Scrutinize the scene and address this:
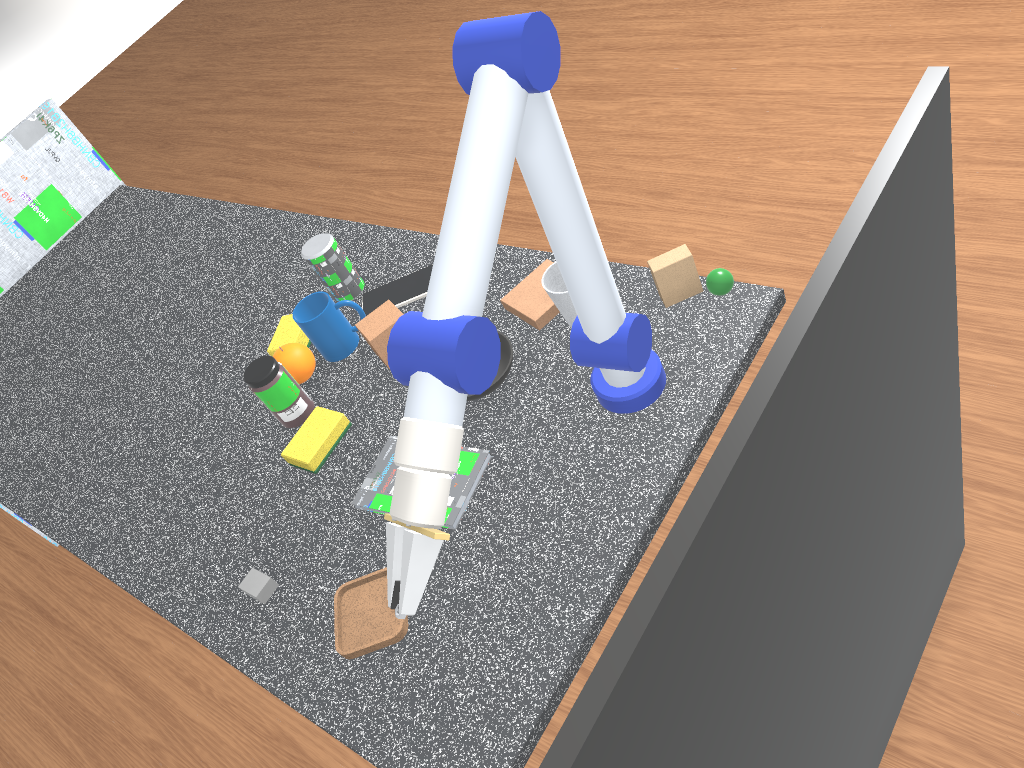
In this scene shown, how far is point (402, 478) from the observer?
0.868 metres

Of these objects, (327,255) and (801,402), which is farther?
(327,255)

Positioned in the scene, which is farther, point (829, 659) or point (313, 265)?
point (313, 265)

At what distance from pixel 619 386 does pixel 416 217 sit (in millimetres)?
1805

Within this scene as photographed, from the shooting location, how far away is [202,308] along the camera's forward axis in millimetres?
1825

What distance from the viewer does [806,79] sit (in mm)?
2561

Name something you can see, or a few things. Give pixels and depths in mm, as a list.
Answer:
- can [332,267]: 1580 mm
- box [675,275]: 1285 mm

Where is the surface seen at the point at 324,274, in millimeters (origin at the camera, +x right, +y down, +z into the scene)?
(-335, -196, 1587)

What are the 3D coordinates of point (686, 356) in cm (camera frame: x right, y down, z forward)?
(24.5, -3.9, 124.9)

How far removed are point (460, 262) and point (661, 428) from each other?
0.443 meters

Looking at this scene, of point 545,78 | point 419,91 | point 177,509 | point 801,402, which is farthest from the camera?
point 419,91

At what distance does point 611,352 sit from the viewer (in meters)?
1.144

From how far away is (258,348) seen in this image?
5.438ft

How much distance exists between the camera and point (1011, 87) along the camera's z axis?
222.4 centimetres

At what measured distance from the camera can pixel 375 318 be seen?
146.0 centimetres

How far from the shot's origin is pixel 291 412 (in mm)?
1439

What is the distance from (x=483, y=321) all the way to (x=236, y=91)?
147.42 inches

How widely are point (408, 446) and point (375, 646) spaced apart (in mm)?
391
